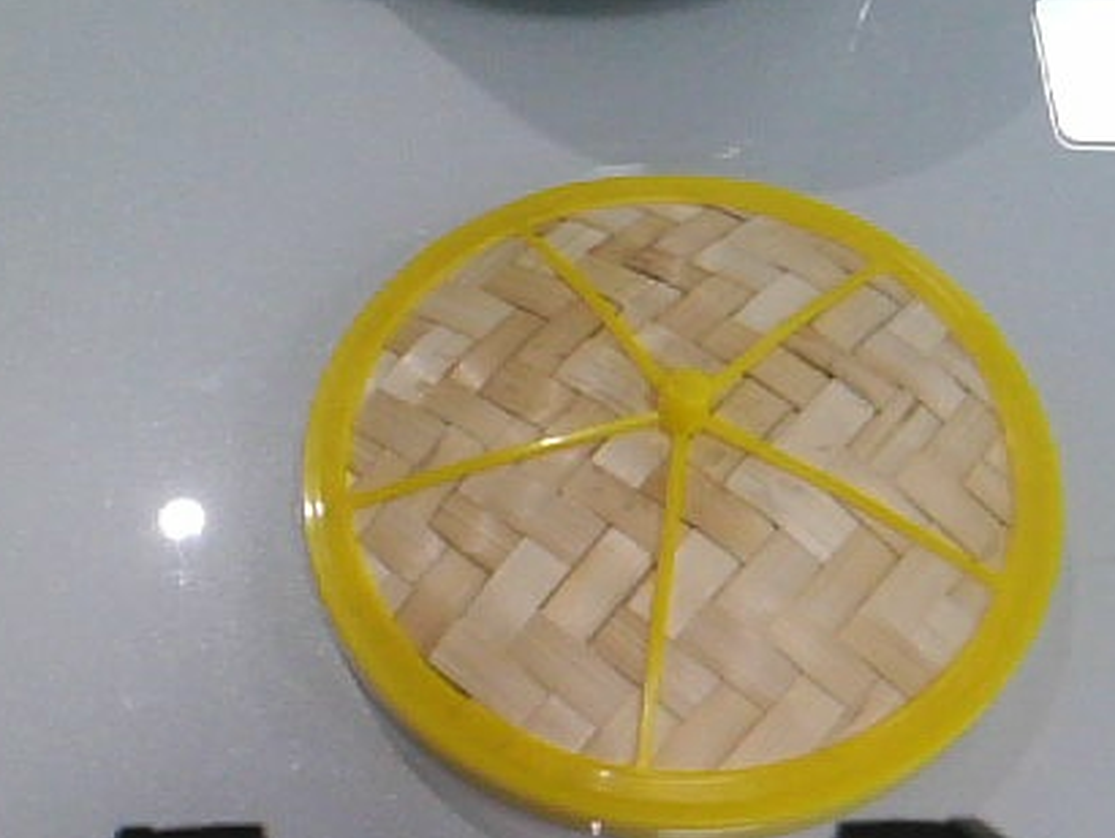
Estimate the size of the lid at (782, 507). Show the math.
Physical size ≈ 21.5 cm
Edges: (305, 507), (1059, 507)
Size in the image = 1059 - 305 = 754 px
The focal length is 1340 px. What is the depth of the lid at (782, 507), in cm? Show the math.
Distance = focal length × physical size / size in the image = 1340 × 21.5 / 754 = 38.2 cm
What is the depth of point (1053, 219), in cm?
46.2
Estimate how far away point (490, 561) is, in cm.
36.4
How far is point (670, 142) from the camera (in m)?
0.48
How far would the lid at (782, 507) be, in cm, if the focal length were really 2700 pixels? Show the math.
Distance = focal length × physical size / size in the image = 2700 × 21.5 / 754 = 77.0 cm
